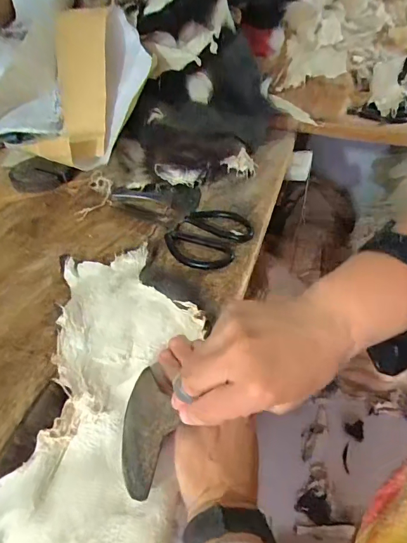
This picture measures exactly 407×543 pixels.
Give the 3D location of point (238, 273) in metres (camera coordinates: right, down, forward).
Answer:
(0.044, 0.003, 0.504)

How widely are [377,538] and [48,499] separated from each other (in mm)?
229

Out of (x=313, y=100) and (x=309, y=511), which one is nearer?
(x=313, y=100)

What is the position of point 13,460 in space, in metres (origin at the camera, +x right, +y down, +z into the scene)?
(-0.151, 0.150, 0.317)

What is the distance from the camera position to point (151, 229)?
0.566 metres

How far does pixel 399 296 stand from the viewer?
0.891 feet

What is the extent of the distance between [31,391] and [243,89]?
56.3 centimetres

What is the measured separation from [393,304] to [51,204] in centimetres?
51.5

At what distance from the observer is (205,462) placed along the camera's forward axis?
32.3 centimetres

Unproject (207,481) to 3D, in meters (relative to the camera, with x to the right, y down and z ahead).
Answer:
(0.003, 0.169, 0.321)

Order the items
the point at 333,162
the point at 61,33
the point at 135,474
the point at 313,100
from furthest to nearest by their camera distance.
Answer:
the point at 333,162 > the point at 313,100 > the point at 61,33 > the point at 135,474

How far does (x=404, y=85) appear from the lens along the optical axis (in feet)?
2.846

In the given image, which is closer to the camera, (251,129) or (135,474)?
(135,474)

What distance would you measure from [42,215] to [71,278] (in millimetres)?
164

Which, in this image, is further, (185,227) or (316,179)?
(316,179)

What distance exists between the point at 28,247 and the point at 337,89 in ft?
2.112

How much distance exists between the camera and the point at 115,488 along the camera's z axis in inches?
12.07

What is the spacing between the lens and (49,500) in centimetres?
30.1

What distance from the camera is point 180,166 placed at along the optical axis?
0.623 metres

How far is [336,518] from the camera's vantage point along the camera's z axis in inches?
44.30

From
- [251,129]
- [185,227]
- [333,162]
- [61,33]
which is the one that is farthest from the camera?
[333,162]

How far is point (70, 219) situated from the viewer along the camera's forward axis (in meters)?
0.588

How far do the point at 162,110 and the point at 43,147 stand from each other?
193mm
